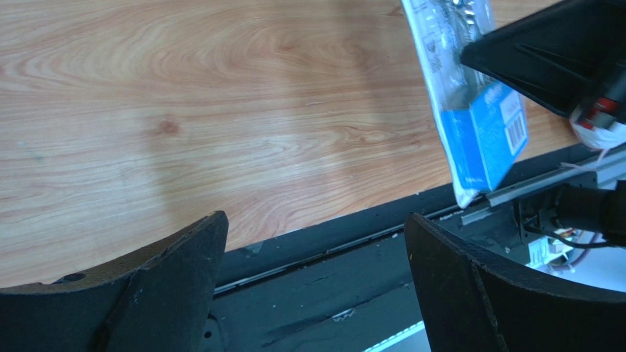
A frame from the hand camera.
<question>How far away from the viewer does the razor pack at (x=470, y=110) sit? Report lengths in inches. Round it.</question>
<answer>8 in</answer>
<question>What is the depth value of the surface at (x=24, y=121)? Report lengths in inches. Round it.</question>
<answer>9 in</answer>
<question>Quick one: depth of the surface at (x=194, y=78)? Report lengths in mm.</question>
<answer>262 mm</answer>
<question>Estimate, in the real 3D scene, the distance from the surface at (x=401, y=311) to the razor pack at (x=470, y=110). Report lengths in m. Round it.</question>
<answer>0.26 m</answer>
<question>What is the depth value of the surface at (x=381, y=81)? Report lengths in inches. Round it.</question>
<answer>13 in</answer>
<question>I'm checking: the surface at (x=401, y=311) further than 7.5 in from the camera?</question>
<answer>yep</answer>
